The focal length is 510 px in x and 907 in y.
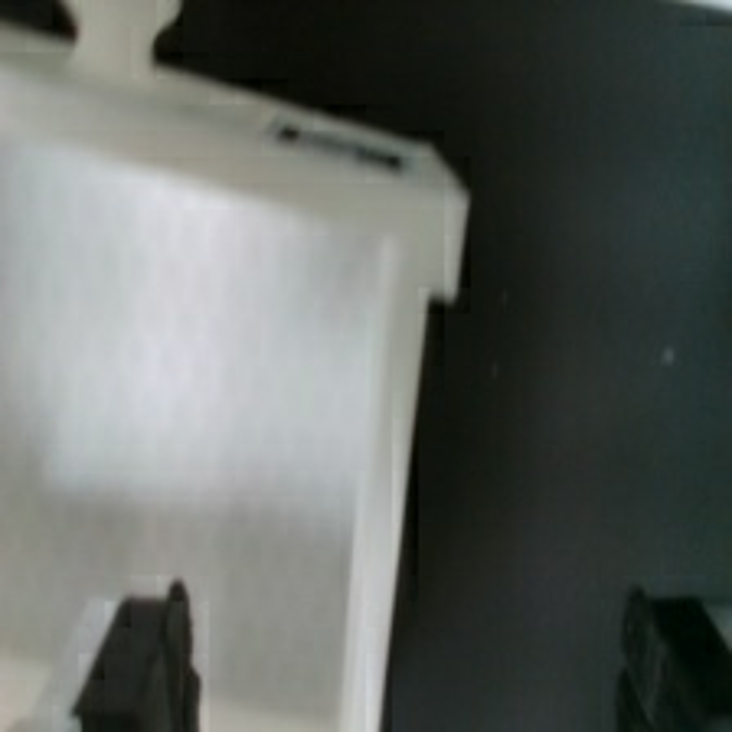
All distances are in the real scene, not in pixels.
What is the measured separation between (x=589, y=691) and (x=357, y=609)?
6.3 centimetres

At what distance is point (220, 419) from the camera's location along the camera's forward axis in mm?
121

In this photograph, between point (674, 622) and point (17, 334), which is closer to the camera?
point (674, 622)

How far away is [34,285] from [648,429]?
5.64 inches

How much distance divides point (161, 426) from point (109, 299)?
20 millimetres

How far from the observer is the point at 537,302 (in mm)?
119

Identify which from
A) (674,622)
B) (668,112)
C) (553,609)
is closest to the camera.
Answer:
(674,622)

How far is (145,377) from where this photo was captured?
0.119 metres

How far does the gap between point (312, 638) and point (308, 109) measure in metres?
0.073

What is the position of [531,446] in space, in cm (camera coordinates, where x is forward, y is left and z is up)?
(12.5, -3.9, -1.2)

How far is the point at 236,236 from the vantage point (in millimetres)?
114

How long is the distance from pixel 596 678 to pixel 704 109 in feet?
0.271

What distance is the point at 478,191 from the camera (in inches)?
4.50

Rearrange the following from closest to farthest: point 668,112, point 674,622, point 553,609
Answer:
point 674,622, point 668,112, point 553,609

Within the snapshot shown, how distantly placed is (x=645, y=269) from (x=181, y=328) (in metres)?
0.106

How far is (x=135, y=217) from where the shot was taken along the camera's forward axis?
0.113m

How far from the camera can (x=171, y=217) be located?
4.45 inches

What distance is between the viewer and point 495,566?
131 millimetres

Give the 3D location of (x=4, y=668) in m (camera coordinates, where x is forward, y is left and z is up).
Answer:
(0.131, 0.094, -0.044)

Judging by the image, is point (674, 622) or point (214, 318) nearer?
point (674, 622)

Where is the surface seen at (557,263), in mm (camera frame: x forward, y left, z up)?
(117, -42, 12)

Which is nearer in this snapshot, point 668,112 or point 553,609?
point 668,112

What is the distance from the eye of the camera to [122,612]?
0.078 metres
